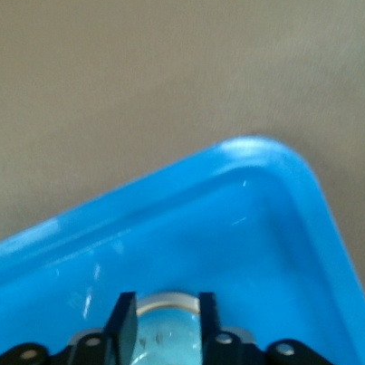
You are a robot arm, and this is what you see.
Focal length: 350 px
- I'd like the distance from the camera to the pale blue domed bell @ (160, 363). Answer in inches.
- 6.6 inches
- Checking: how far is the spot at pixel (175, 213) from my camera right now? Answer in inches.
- 7.9 inches
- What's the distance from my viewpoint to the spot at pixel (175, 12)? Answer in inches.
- 7.7 inches
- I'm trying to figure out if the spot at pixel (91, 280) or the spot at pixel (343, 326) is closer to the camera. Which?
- The spot at pixel (343, 326)
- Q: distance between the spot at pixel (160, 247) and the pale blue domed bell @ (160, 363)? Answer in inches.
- 2.4 inches
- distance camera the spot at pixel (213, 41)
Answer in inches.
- 7.7 inches
